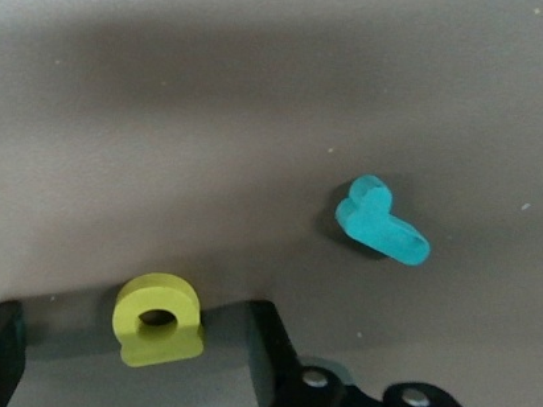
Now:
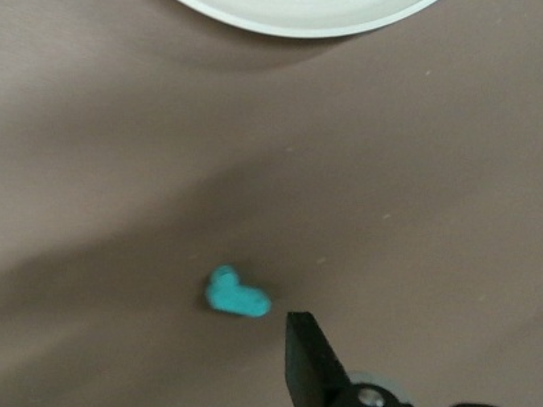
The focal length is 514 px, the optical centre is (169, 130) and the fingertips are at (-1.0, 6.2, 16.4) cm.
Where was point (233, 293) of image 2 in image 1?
[378, 220]
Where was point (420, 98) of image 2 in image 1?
out of view
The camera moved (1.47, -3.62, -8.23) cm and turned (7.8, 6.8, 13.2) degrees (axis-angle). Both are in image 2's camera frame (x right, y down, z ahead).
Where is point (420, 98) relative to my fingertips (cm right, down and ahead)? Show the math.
In image 1: out of view, so can't triangulate
Estimated depth ≈ 23.2 cm
Right of the camera ≈ 11.5 cm
Down from the camera ≈ -1.4 cm
From the fingertips = (right, down, depth) - fingertips = (11.5, -1.4, 23.2) - (-1.0, 6.2, 16.4) = (12.5, -7.6, 6.8) cm
Would closing now pinch that exact spot? no
